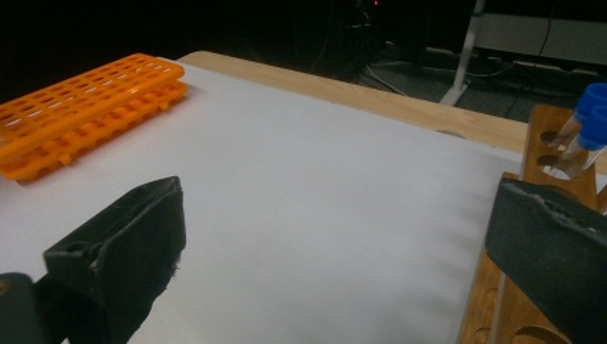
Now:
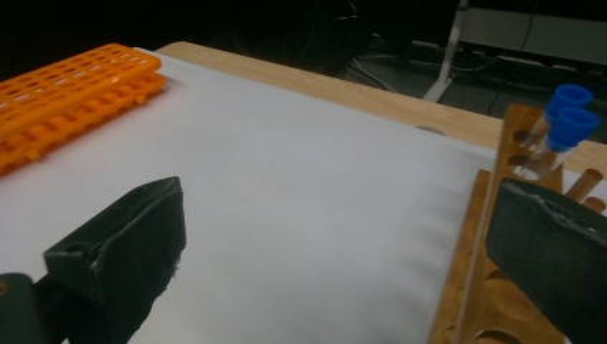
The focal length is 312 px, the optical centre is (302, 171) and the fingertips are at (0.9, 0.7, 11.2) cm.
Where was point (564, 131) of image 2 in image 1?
[597, 129]
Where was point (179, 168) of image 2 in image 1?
[197, 171]
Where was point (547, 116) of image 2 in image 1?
[577, 115]
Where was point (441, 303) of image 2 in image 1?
[469, 304]
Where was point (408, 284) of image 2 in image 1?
[432, 286]
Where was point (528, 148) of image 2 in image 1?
[557, 148]
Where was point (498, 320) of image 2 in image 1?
[537, 316]
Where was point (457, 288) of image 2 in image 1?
[486, 290]
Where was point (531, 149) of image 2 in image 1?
[561, 149]
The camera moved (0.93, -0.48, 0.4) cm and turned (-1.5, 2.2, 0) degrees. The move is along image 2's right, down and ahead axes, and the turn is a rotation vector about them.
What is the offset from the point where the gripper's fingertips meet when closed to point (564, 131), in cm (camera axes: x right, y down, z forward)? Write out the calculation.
In image 1: (597, 129)
Lens distortion: small, but the shift is too small to rely on once the turn is undone
Depth: about 15.5 cm
Right of the camera: about 13.2 cm
Down from the camera: about -2.0 cm
Offset = (right, down, depth) - fingertips = (13.2, -2.0, 15.5) - (0.9, 0.7, 11.2) = (12.3, -2.7, 4.3) cm
Between the fingers? no
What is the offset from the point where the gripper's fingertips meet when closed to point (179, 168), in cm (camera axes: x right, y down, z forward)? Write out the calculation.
In image 1: (197, 171)
Lens distortion: small
Without the rotation = (197, 171) rotated by (1.5, -2.2, 0) degrees = (183, 163)
Parallax in y = 163 - 168 = -5 px, too small to triangulate
Depth: about 32.9 cm
Right of the camera = (x - centre x) * depth / focal length = (179 - 302) * 32.9 / 312 = -13.0 cm
Down from the camera = (y - centre y) * depth / focal length = (168 - 171) * 32.9 / 312 = -0.3 cm
Offset = (right, down, depth) - fingertips = (-13.0, -0.3, 32.9) - (0.9, 0.7, 11.2) = (-13.9, -1.0, 21.7) cm
Between the fingers? no
